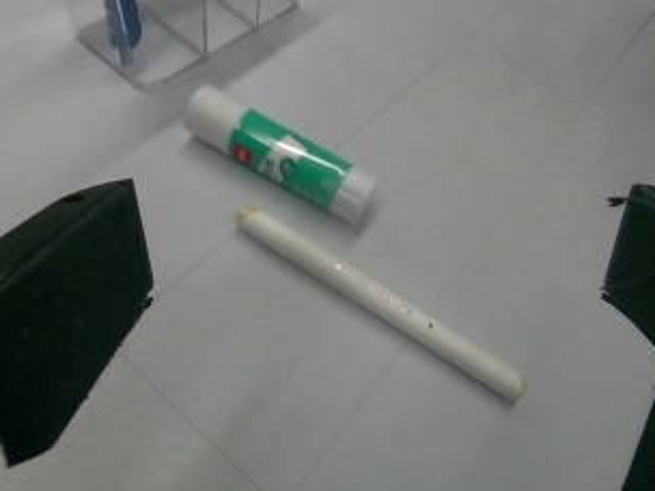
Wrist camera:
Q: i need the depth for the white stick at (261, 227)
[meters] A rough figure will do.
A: Roughly 0.21 m.
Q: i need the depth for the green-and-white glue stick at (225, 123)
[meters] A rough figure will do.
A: Roughly 0.22 m.
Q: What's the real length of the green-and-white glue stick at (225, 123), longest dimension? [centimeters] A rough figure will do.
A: Roughly 10 cm.
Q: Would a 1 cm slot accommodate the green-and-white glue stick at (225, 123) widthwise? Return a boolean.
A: False
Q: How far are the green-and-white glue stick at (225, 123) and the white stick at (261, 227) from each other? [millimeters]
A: Roughly 53 mm.
